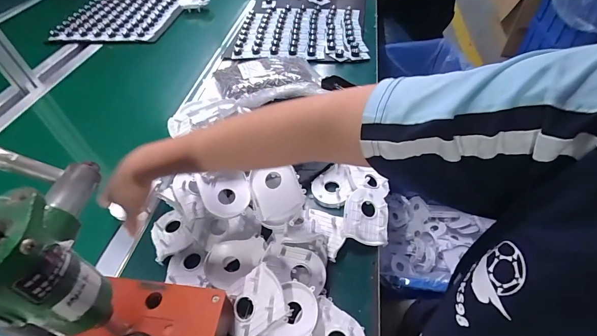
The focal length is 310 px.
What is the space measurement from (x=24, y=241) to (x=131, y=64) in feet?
2.77

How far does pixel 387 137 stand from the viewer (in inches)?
10.26

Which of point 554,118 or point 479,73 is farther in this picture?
point 479,73

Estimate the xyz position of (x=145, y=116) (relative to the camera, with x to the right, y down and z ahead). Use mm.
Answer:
(-451, -153, 923)

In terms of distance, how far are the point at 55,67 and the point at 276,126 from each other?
82.1 cm

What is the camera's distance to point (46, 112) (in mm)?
798

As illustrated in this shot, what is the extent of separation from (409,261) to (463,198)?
0.60 meters

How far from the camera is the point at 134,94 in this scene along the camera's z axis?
0.89 meters

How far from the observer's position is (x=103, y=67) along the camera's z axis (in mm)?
854

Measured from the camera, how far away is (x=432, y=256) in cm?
80.7

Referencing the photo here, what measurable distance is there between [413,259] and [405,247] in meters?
0.04

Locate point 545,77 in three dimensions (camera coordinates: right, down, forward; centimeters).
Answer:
(15.4, -5.7, 19.6)

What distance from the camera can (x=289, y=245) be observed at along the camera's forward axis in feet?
1.32

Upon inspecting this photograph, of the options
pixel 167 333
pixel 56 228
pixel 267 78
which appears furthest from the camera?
pixel 267 78

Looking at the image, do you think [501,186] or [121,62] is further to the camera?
[121,62]

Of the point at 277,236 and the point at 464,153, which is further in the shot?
the point at 277,236

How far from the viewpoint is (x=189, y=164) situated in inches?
13.55

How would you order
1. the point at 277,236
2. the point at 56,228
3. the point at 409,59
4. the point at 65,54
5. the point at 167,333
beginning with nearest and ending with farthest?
1. the point at 56,228
2. the point at 167,333
3. the point at 277,236
4. the point at 65,54
5. the point at 409,59

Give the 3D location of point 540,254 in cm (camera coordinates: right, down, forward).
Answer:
(14.4, 5.1, 18.8)

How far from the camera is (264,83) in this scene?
63.7 centimetres

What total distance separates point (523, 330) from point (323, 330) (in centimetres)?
22.3

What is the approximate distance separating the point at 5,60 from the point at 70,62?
0.504ft

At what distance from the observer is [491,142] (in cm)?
22.2
